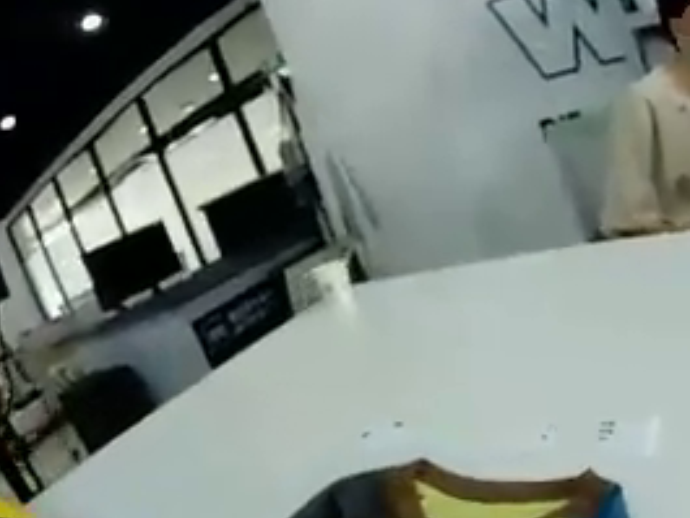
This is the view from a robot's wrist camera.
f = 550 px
For my depth test, please say which of the spot at pixel (326, 386) and the spot at pixel (167, 357) is the farther object.
Answer:
The spot at pixel (167, 357).
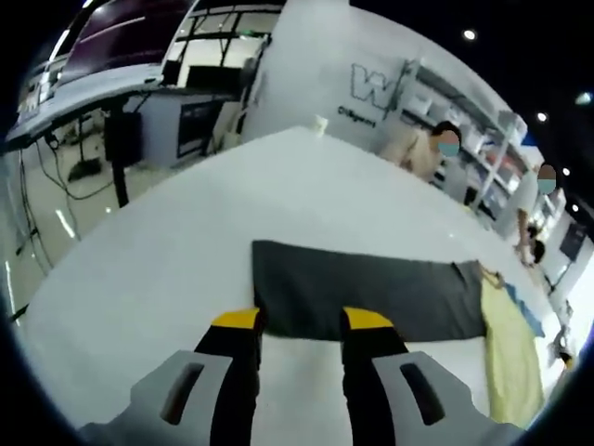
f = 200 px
For my depth test, please say which of the spot at pixel (211, 330) and the spot at pixel (338, 377) is the farther object.
Answer:
The spot at pixel (338, 377).
